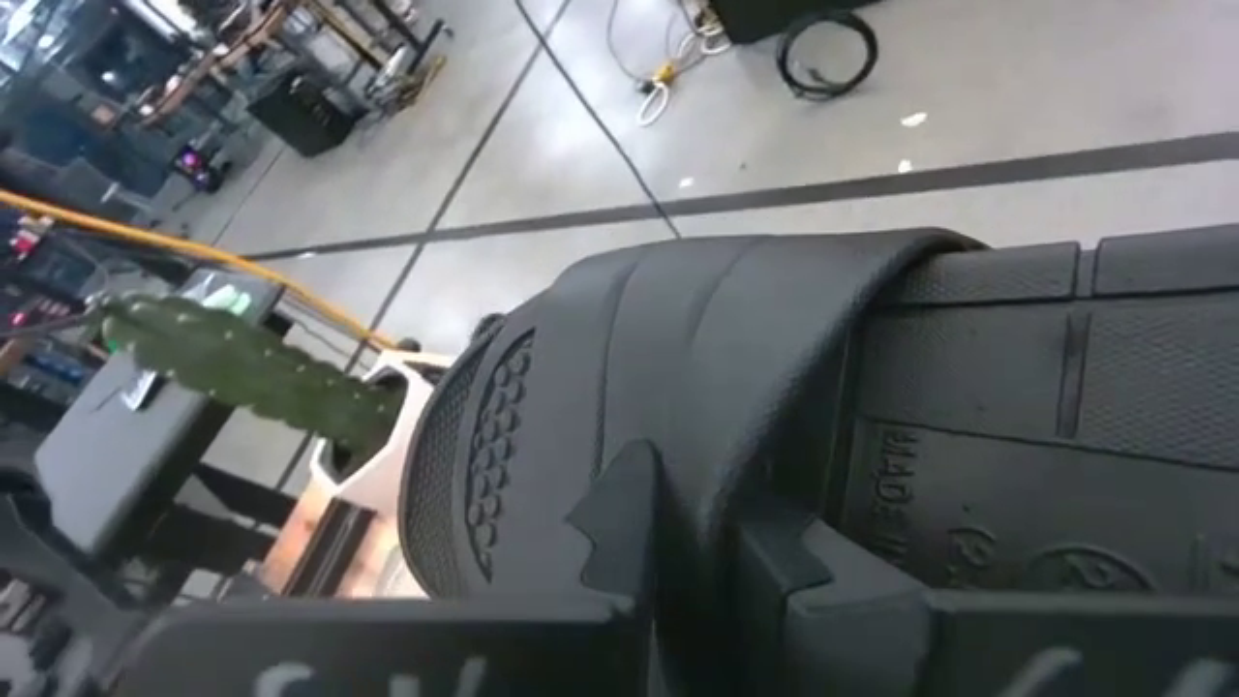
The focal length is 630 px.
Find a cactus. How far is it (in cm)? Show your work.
Position in the image: (190, 341)
Endpoints: (231, 403), (263, 328)
Apparent size = √((263 − 231)² + (403 − 328)²) = 82 px
Real size ≈ 6.6 cm
Depth = focal length × real size / apparent size = 630 × 6.6 / 82 = 50.7 cm
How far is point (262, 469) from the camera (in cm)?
257.9
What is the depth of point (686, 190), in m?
2.231
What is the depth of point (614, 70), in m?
3.024
